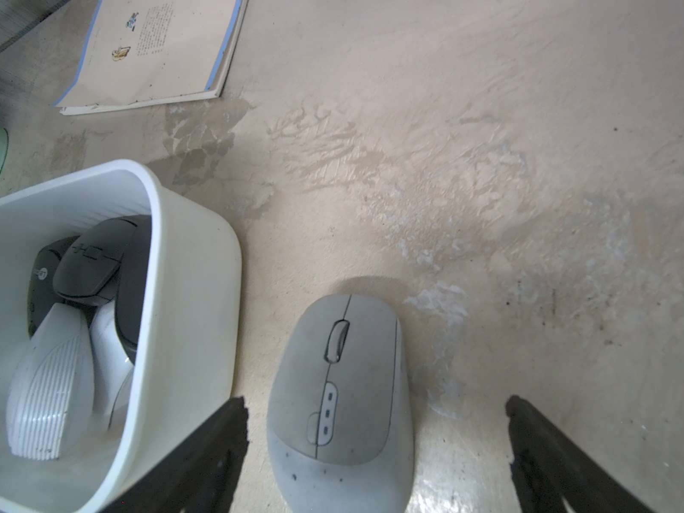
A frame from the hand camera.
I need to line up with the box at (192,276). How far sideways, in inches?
left by 3.8 inches
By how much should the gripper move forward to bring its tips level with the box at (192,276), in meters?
~0.066 meters
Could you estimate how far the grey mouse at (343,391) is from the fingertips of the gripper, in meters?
~0.033 meters
